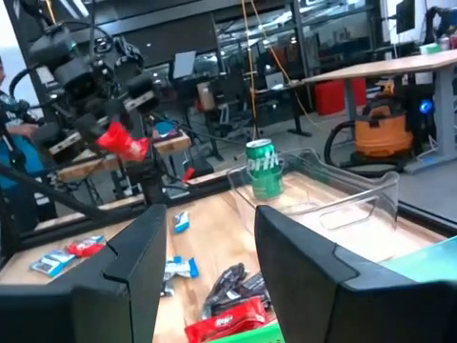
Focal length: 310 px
est. distance the green can near <261, 153> to the red candy near <244, 318> = 14 inches
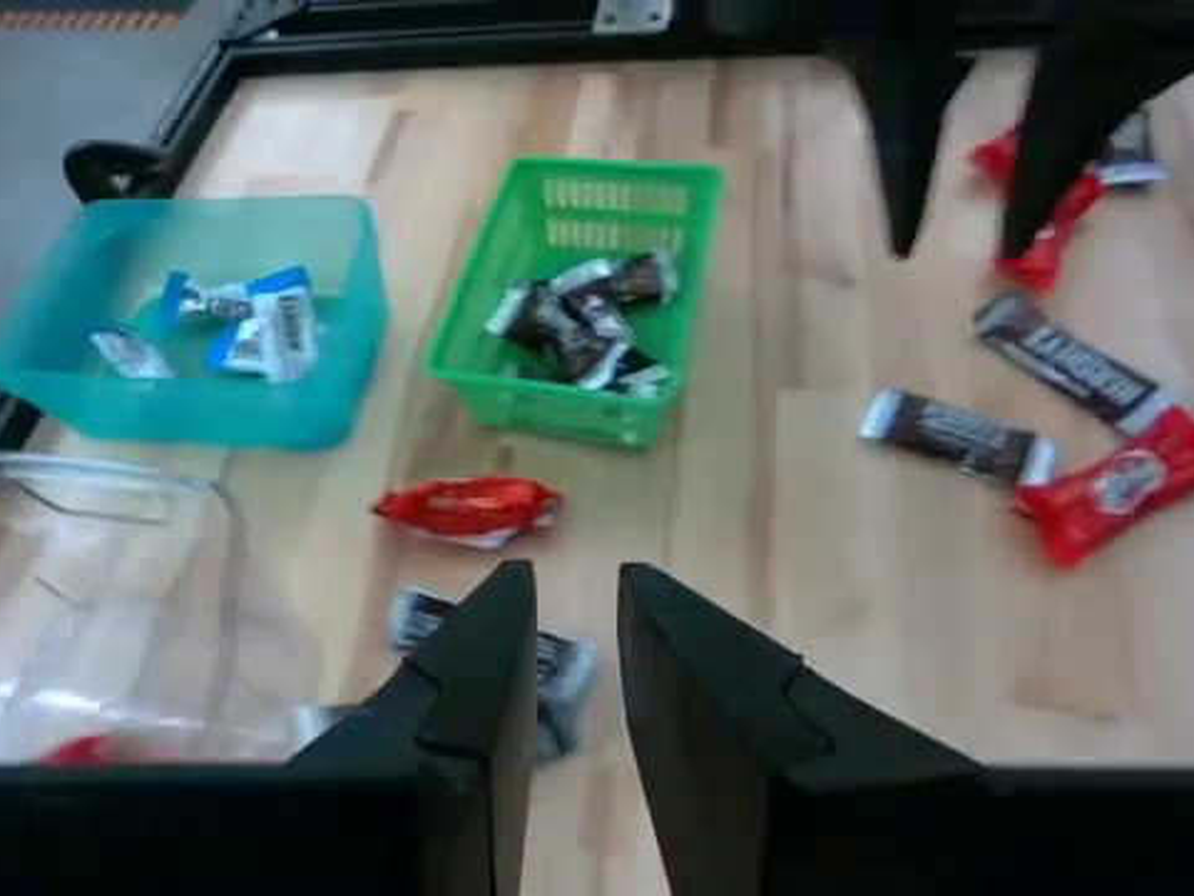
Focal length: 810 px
est. distance the red candy near <1085, 506> to the green basket near <578, 210> = 11 inches
